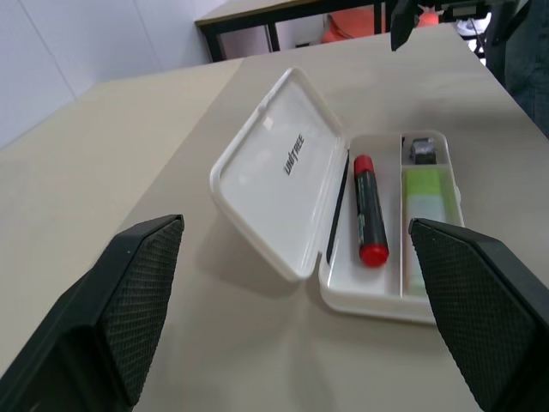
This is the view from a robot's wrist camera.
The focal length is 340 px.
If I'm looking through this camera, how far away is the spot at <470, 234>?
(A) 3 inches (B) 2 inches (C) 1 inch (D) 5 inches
(A) 3 inches
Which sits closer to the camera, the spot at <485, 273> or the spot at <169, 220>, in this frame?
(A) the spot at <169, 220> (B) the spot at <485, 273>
(B) the spot at <485, 273>
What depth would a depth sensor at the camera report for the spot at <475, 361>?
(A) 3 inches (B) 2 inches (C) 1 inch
(A) 3 inches
